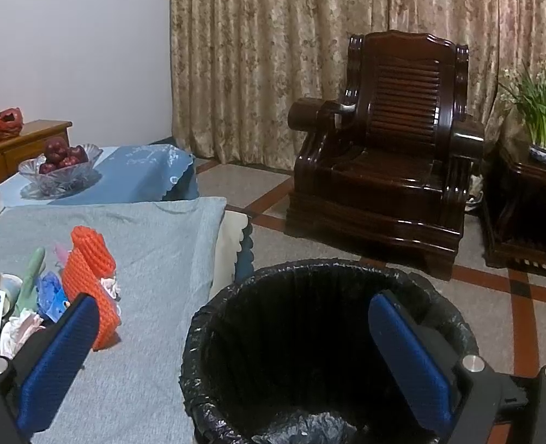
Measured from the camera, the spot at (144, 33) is 2188mm away.
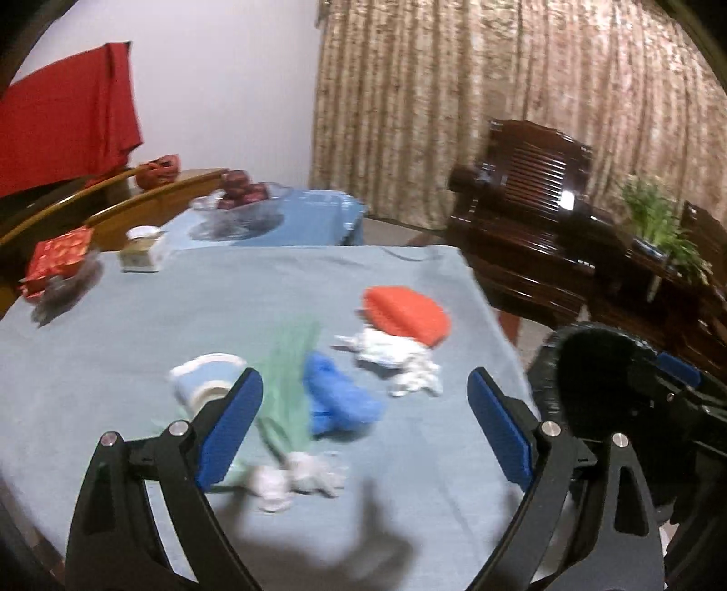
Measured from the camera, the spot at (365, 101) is 1885mm away.
